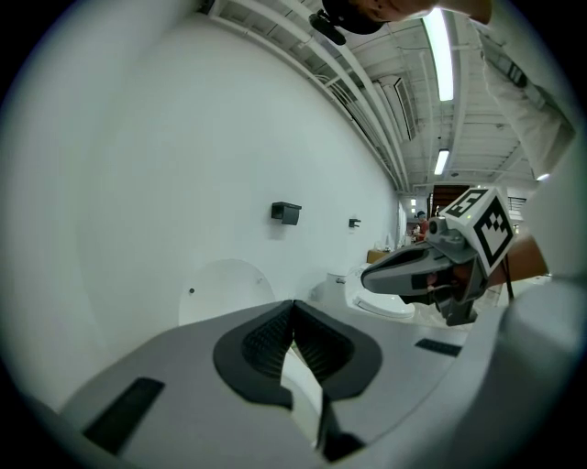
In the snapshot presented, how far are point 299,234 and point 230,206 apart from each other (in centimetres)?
55.1

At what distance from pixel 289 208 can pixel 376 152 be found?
236.6cm

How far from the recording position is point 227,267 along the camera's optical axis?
456 mm

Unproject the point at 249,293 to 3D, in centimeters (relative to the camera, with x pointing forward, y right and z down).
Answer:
(49.7, -16.3, 23.5)

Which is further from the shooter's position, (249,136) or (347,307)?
(347,307)

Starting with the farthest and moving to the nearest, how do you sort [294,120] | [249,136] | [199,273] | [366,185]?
1. [366,185]
2. [294,120]
3. [249,136]
4. [199,273]

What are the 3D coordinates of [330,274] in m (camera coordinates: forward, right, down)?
(1.082, 0.313, 0.339)

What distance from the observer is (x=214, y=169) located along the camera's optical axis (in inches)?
24.57

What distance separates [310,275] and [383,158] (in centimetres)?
292.6

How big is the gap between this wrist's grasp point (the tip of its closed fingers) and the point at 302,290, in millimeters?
1130

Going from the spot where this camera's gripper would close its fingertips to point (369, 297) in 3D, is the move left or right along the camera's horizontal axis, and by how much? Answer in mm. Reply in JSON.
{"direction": "right", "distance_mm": 580}

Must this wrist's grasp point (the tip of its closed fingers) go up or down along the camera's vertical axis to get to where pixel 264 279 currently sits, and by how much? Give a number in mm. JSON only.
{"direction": "down", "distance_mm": 138}

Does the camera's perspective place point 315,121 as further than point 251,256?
Yes

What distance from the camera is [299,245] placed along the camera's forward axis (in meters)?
1.076

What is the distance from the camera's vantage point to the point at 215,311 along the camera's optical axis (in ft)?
1.319

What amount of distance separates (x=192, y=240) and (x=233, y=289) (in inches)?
13.73

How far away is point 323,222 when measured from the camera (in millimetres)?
1257

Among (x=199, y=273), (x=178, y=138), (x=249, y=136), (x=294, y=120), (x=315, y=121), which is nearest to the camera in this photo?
(x=199, y=273)

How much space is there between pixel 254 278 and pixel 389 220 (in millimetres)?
3909

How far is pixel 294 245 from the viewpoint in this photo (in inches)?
41.08

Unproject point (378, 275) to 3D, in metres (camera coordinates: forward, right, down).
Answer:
(0.135, 0.095, 0.047)

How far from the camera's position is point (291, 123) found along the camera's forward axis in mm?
913

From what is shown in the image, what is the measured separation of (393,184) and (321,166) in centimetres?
377.8

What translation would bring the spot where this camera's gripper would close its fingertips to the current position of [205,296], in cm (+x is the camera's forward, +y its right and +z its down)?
(28.0, -29.2, 15.6)

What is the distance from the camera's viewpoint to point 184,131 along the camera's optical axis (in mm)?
490

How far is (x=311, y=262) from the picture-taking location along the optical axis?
1.188 metres
